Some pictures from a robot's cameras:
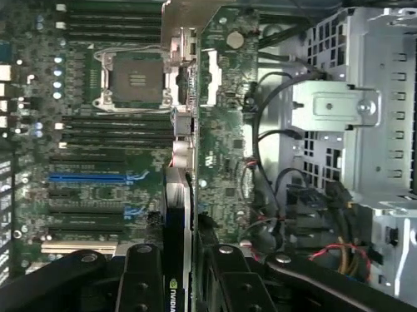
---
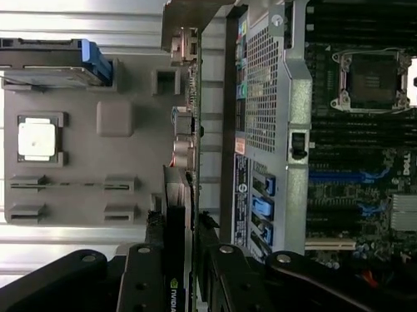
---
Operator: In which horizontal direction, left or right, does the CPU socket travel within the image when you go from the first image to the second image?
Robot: right
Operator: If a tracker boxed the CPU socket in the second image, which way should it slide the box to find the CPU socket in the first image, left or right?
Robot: left
